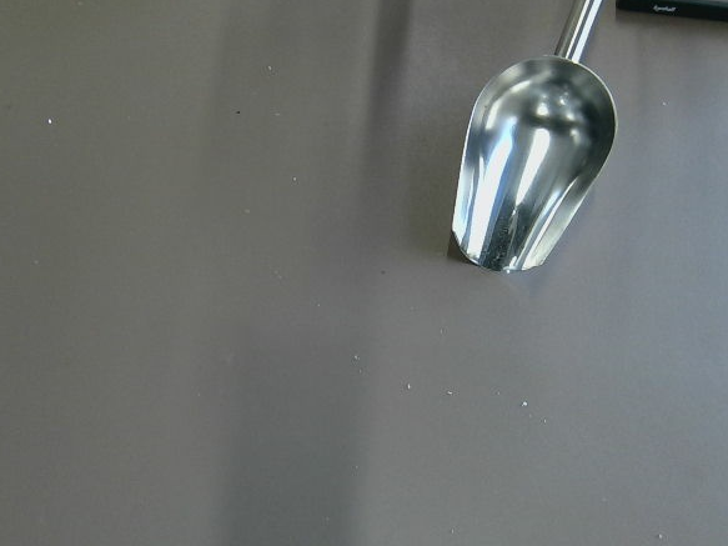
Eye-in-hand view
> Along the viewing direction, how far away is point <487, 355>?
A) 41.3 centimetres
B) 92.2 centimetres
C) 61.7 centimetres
A
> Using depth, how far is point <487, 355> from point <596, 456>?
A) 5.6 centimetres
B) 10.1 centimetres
B
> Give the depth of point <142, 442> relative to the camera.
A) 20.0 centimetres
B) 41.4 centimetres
B
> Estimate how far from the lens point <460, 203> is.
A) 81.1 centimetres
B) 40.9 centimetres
B
